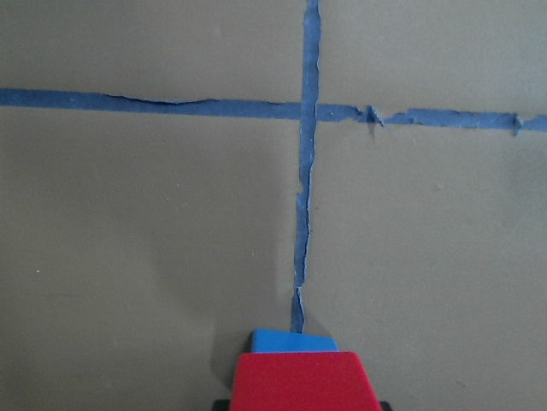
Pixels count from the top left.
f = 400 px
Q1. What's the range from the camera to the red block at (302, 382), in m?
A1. Roughly 0.152m

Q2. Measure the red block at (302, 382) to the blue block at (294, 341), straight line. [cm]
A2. Roughly 8.2cm

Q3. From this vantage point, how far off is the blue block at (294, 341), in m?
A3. Roughly 0.233m

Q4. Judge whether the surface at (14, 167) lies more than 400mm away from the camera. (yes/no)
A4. No

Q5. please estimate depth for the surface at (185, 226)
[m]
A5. Roughly 0.235m

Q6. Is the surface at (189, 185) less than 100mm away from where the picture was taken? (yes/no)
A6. No

